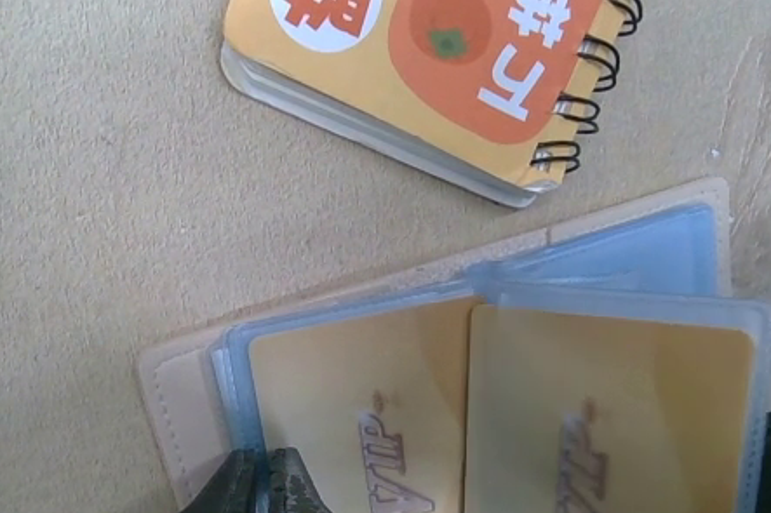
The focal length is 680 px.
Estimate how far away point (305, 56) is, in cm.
12.9
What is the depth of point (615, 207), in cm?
16.9
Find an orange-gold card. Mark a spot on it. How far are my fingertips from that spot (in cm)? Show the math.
Where the fingertips would meet: pixel (263, 464), depth ≈ 14.8 cm
Orange-gold card: pixel (608, 423), depth ≈ 13.4 cm
Forward = object depth - fingertip depth = 13.4 - 14.8 = -1.4 cm
Right of the fingertips ≈ 6.9 cm
Down from the fingertips ≈ -1.0 cm
Straight-line distance = √(forward² + right² + down²) = √((-1.4)² + 6.9² + (-1.0)²) = 7.1 cm
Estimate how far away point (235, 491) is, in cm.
11.6
